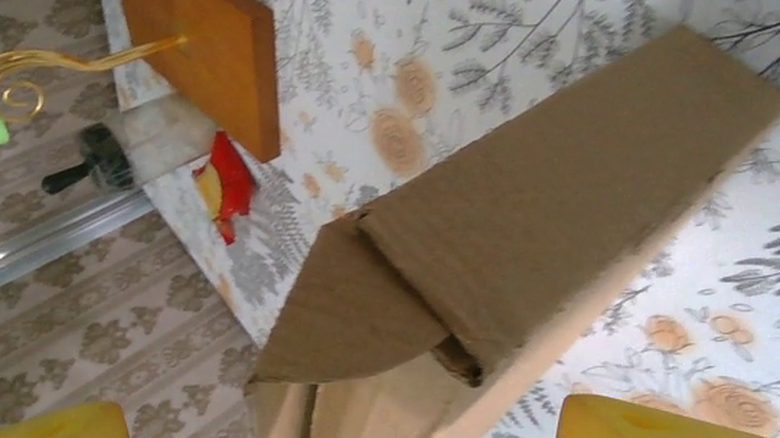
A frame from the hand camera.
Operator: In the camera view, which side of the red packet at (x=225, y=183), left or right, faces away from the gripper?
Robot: left
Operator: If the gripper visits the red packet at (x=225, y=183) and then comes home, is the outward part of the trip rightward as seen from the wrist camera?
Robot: no
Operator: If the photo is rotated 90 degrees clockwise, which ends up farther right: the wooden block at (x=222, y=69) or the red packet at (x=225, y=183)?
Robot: the wooden block
